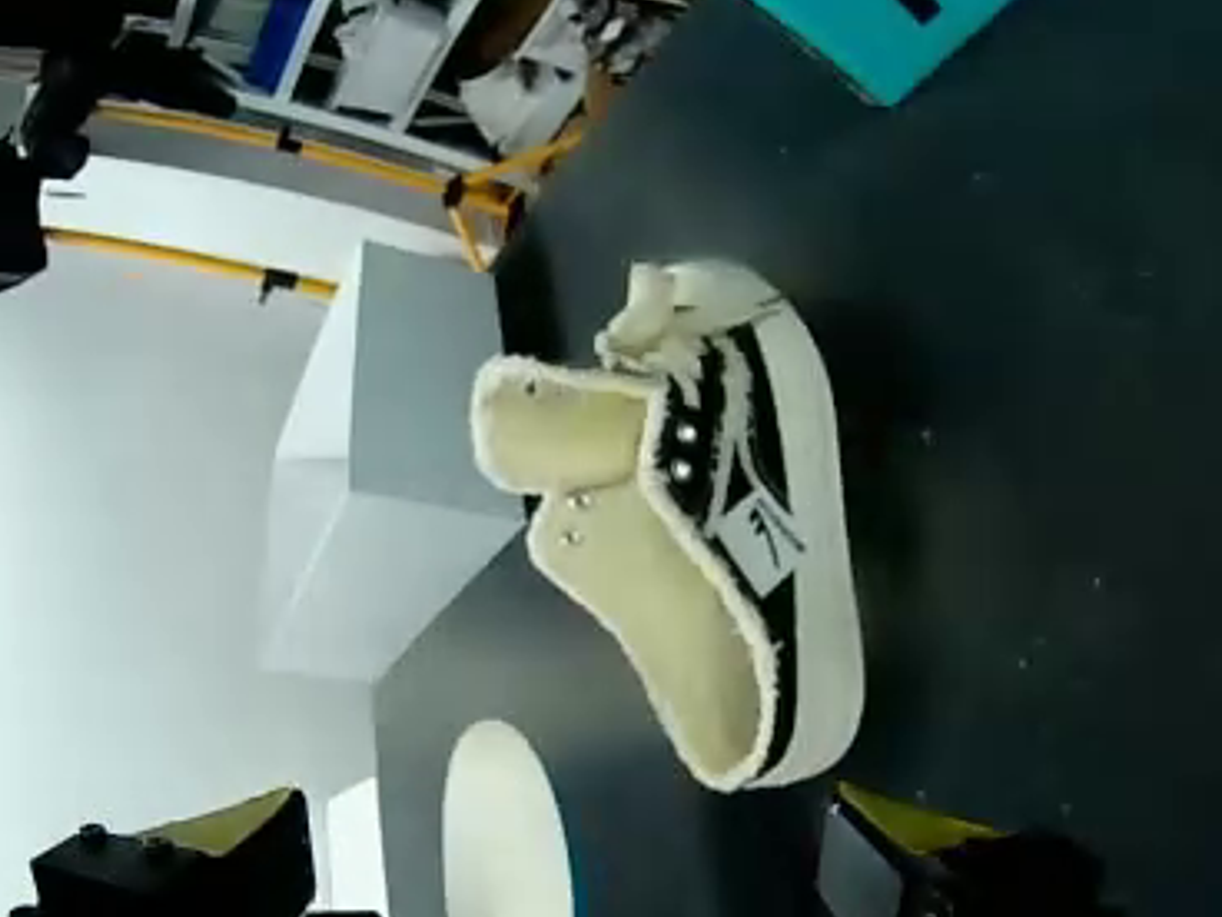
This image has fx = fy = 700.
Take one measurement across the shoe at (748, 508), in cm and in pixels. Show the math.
True span ~ 13.0 cm
Opposite edges: (589, 611), (838, 451)
Apparent span = sqrt((838 - 589)**2 + (611 - 451)**2) = 296 px
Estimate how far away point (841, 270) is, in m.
0.300
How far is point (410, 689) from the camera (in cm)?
70.3
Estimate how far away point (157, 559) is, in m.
1.512
